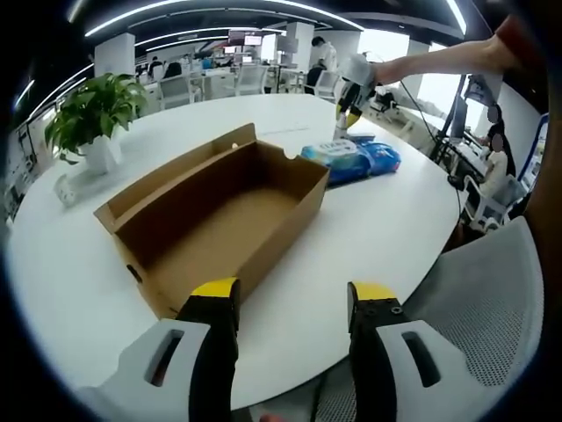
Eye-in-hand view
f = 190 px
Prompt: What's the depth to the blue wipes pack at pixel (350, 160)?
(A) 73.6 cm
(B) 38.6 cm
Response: (B)

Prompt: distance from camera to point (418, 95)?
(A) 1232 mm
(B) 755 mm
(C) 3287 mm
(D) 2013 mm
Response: (C)

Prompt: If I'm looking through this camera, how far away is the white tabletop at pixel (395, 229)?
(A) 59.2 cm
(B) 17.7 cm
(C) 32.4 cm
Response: (C)

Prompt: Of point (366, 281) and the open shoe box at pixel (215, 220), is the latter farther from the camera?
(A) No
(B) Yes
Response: (B)

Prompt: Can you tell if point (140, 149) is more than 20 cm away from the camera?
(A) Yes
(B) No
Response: (A)

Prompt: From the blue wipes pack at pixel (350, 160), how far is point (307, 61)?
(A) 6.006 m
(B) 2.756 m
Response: (A)

